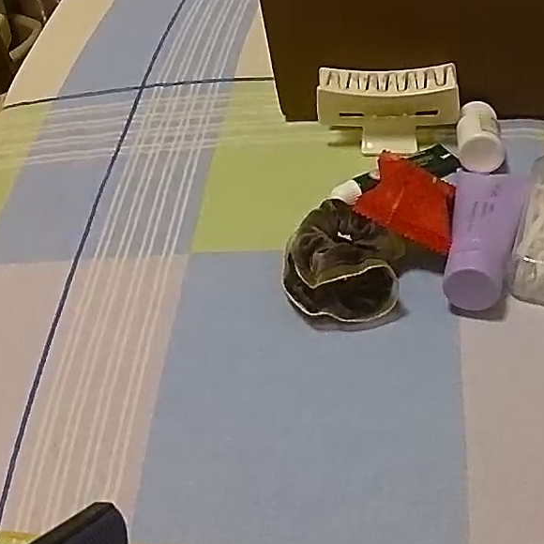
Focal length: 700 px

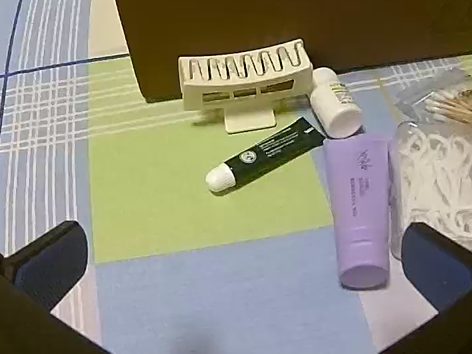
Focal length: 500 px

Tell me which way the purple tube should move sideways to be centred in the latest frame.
left
